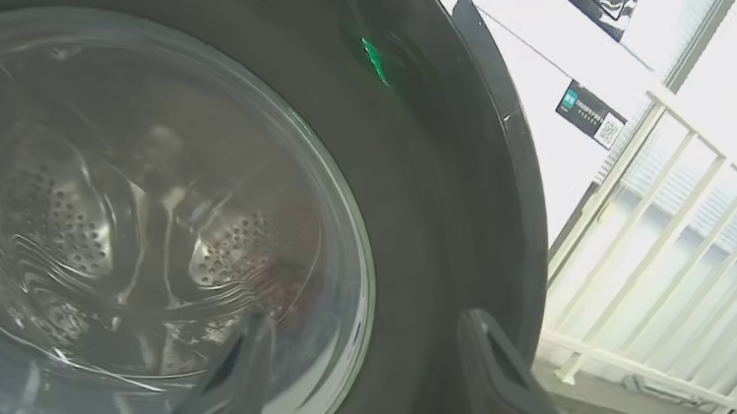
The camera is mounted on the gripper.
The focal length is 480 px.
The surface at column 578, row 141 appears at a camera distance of 37 centimeters.
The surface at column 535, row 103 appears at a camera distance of 35 centimeters.
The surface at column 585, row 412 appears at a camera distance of 163 centimeters.
